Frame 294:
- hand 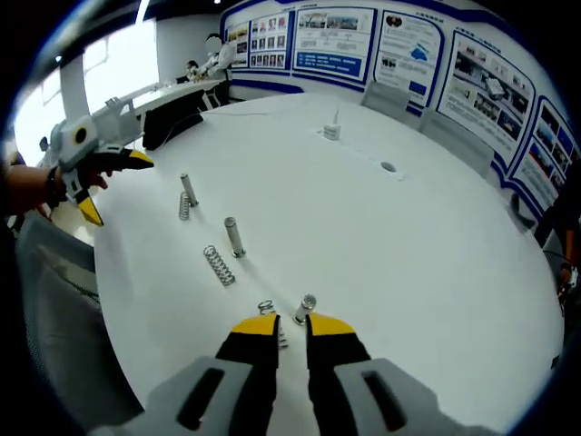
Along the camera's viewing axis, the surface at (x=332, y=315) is 181 mm out.
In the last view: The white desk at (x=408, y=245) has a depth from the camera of 247 mm.
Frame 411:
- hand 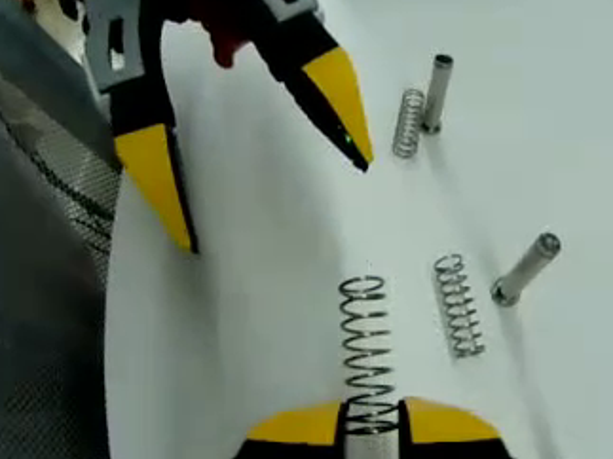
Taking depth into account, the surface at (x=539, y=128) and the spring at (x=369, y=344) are 198 mm apart.
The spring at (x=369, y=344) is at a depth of 188 mm.
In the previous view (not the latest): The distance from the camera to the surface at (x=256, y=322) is 95 mm.
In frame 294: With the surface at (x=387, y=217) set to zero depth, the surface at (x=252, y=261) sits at -65 mm.
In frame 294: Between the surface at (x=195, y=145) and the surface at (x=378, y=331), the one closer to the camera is the surface at (x=378, y=331).
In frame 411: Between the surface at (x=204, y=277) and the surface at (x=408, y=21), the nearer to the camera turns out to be the surface at (x=204, y=277).
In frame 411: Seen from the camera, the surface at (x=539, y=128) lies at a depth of 247 mm.
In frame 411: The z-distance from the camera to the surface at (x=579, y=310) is 180 mm.
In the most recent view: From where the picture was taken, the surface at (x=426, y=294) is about 197 mm away.
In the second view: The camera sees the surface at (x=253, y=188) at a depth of 240 mm.
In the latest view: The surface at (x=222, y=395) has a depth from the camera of 181 mm.
